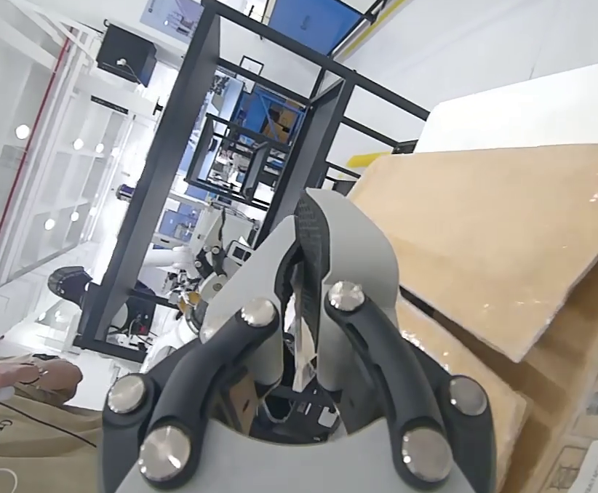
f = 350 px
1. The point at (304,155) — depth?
It's 1.005 m away.
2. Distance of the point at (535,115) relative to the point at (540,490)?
Somewhere around 0.405 m.
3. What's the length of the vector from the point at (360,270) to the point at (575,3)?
That's roughly 1.621 m.
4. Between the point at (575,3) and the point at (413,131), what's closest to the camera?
The point at (575,3) is in front.
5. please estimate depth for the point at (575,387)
That's 0.157 m.
